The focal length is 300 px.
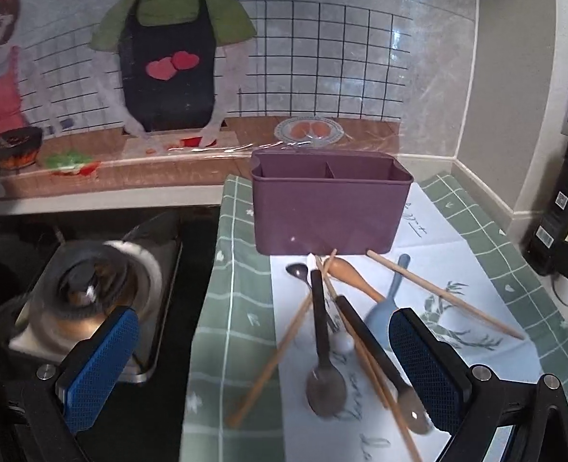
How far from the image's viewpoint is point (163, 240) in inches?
13.82

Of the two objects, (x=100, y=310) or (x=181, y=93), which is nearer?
(x=100, y=310)

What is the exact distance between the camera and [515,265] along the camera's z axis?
1.117 ft

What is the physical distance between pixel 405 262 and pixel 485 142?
0.963 ft

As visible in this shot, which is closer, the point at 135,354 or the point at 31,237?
the point at 135,354

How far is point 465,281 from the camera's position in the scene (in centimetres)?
33.5

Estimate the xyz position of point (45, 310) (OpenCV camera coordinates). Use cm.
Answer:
(-27.5, 9.6, 25.3)

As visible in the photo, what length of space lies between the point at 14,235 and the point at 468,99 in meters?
0.88

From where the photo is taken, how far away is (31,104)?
365 mm

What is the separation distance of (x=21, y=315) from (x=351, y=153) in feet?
1.54

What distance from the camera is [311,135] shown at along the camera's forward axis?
18.99 inches

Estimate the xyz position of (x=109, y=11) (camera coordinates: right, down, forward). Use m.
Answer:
(-0.265, -0.341, 0.306)

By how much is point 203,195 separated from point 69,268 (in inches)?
9.96

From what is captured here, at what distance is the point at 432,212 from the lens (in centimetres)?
46.2

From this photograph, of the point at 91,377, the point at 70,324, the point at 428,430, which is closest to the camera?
the point at 91,377

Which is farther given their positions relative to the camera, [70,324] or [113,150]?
[113,150]

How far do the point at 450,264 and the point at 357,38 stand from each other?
0.36m

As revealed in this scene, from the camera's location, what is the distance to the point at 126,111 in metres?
0.42

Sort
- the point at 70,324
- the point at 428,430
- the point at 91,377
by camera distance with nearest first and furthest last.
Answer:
the point at 91,377, the point at 428,430, the point at 70,324

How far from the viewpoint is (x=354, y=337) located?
0.27m

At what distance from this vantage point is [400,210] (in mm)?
338

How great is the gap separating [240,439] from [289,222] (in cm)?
23.2

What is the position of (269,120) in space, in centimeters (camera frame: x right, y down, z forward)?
(-2.2, -18.0, 45.9)
